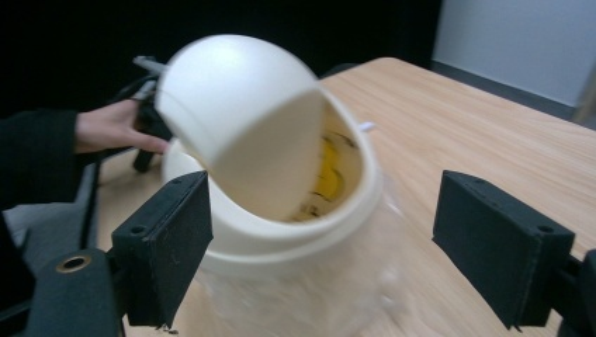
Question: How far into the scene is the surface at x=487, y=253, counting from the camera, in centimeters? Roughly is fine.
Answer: 8 cm

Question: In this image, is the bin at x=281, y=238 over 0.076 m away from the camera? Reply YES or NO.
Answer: YES

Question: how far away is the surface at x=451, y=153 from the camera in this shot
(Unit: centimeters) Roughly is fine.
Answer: 39 cm

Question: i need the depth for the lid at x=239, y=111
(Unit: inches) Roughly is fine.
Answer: 6 in

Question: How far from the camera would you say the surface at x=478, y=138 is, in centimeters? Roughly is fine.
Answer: 40 cm

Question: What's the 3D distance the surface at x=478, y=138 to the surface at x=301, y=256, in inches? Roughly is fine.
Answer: 14 in

